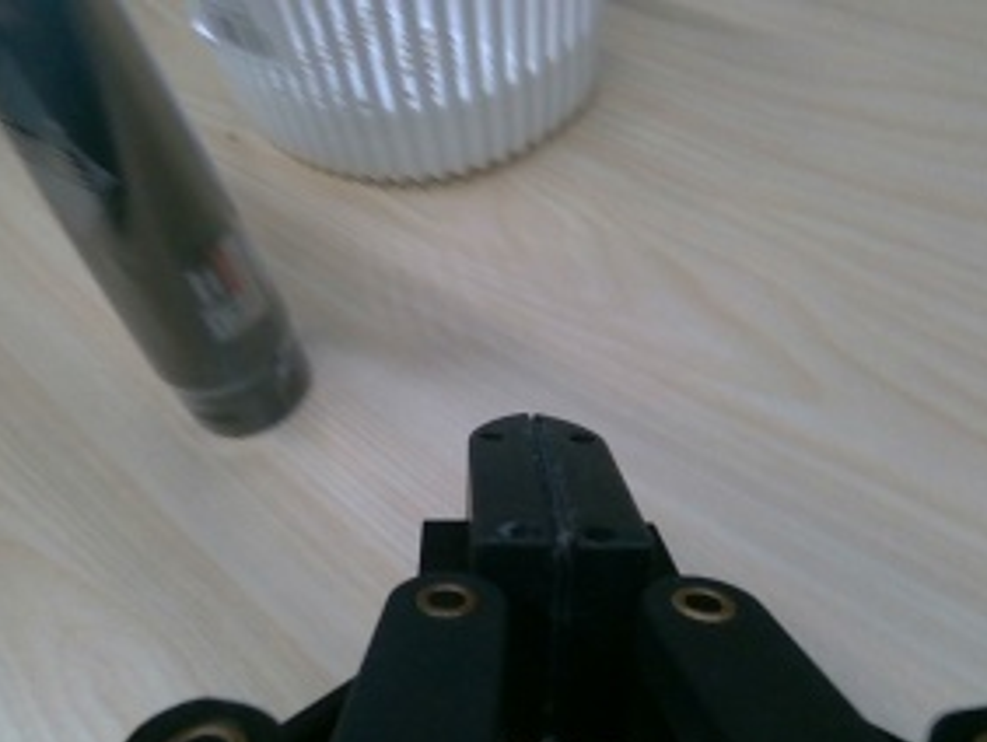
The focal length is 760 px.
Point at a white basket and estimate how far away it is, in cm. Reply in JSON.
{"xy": [397, 89], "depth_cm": 22.4}
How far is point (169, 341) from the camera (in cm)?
18.2
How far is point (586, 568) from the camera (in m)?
0.08
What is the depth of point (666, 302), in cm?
21.7
